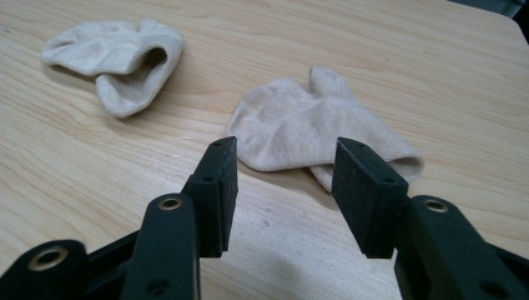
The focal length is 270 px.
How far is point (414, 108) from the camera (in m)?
0.220
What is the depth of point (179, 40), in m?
0.215
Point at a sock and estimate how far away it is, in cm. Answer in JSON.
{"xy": [291, 119], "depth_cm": 17.7}
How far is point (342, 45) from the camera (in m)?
0.268
